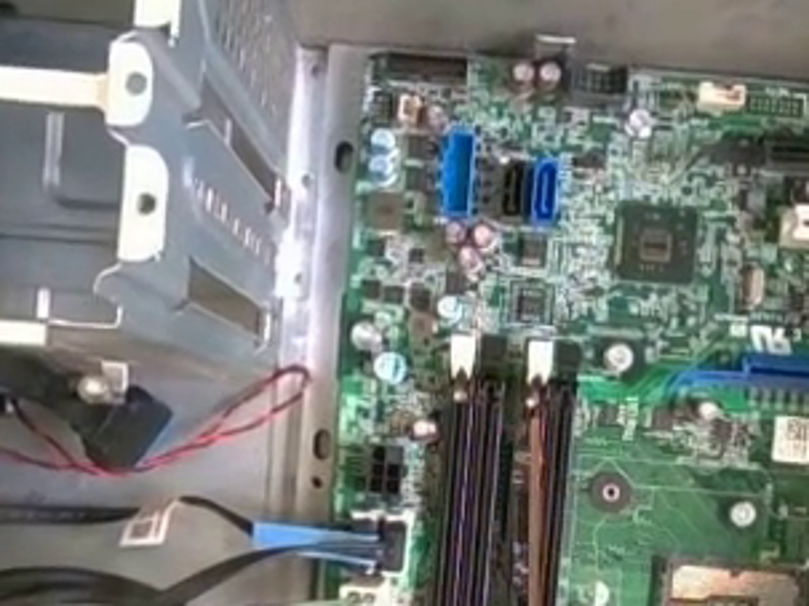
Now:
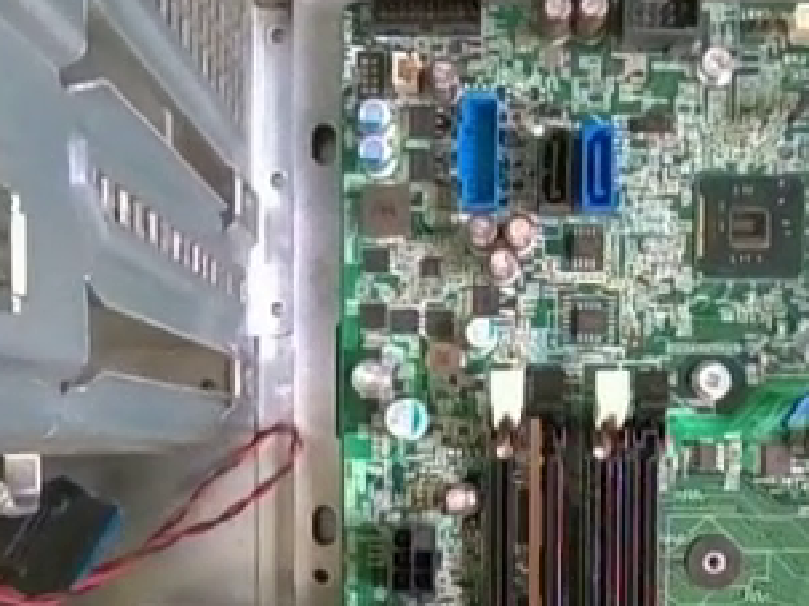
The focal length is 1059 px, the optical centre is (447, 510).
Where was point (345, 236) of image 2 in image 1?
[354, 227]
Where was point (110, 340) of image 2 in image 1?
[196, 287]
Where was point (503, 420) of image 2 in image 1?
[459, 372]
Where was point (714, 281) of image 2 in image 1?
[626, 283]
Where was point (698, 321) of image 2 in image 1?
[612, 311]
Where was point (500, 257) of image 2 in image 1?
[467, 252]
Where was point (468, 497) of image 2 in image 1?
[430, 428]
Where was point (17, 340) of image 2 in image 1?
[154, 278]
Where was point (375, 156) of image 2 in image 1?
[380, 170]
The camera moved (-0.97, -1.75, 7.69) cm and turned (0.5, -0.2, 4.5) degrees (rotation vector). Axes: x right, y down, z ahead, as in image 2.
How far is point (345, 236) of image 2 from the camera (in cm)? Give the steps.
Match in image 1: (354, 227)
Lens distortion: small
Without the rotation = (354, 227) rotated by (-0.5, 0.2, -4.5) degrees = (336, 245)
Shift in x = 336 - 345 = -9 px, too small to triangulate
Depth ~ 22.4 cm
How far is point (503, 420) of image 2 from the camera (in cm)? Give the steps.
Match in image 1: (459, 372)
Lens distortion: small
Without the rotation = (459, 372) rotated by (-0.5, 0.2, -4.5) degrees = (452, 381)
Shift in x = 452 - 503 = -51 px
Pixels from centre = 452 - 447 = 5 px
Depth = (focal length * move right - pixels from centre * move ahead) / shift = (1059 * (-0.97) - 5 * 7.69) / (-51) = (-1027.23 - 38.45) / (-51) = -1065.68 / (-51) = 20.9 cm
